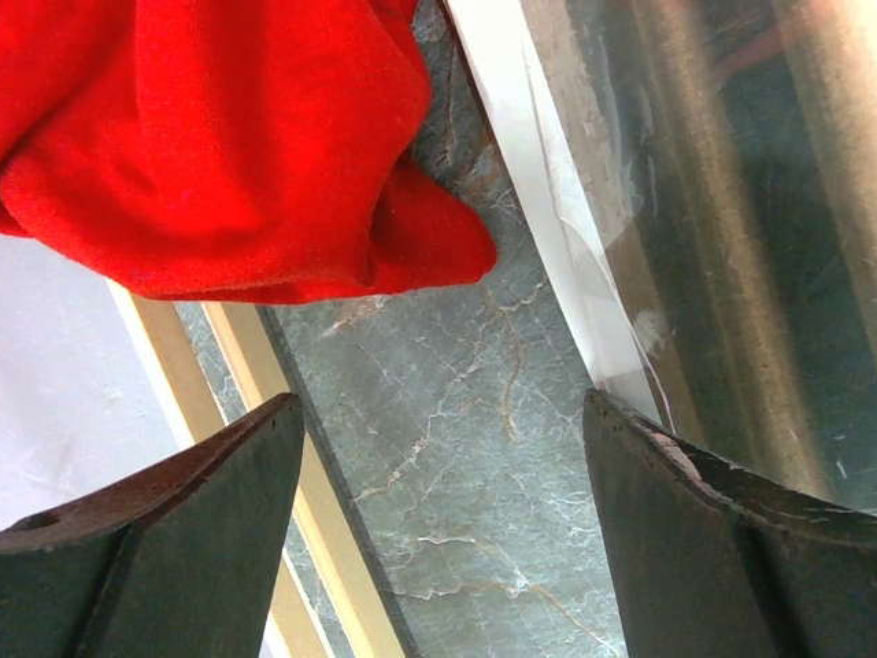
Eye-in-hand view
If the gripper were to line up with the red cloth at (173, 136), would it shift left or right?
left

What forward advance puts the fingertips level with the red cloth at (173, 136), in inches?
about 1.3 inches

